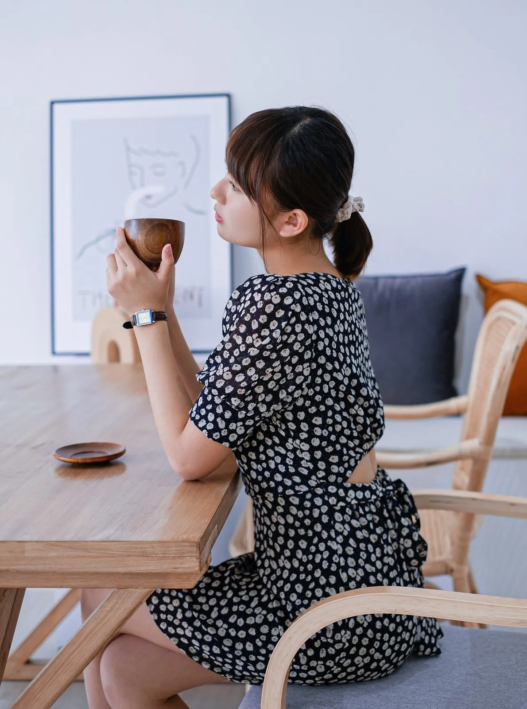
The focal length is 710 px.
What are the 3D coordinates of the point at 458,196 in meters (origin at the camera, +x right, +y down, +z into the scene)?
(0.84, -0.67, 3.02)

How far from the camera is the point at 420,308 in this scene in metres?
2.83

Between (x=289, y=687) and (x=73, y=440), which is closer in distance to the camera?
(x=289, y=687)

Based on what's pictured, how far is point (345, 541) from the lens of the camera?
0.95m

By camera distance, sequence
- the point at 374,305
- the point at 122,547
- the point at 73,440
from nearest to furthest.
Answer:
the point at 122,547 < the point at 73,440 < the point at 374,305

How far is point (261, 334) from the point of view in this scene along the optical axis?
2.87 feet

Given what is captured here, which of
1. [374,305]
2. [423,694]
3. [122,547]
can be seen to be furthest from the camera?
[374,305]

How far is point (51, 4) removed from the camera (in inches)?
124

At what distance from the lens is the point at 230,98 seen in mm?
3082

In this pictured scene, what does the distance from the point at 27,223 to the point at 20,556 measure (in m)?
2.85

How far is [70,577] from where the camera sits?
27.3 inches

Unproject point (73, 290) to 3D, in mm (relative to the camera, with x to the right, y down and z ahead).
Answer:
(-876, -293, 3256)

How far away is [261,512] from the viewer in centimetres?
100

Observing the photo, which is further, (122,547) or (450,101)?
(450,101)

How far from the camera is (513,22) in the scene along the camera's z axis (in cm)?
291

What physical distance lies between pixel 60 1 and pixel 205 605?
3.01m

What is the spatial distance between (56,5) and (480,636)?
3.13 metres

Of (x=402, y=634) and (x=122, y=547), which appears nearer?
(x=122, y=547)

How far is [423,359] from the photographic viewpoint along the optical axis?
282cm

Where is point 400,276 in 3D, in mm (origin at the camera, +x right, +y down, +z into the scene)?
(568, -322, 2924)

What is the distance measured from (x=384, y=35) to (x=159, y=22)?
973 mm

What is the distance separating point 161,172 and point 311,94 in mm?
739

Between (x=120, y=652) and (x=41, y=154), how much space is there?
275cm
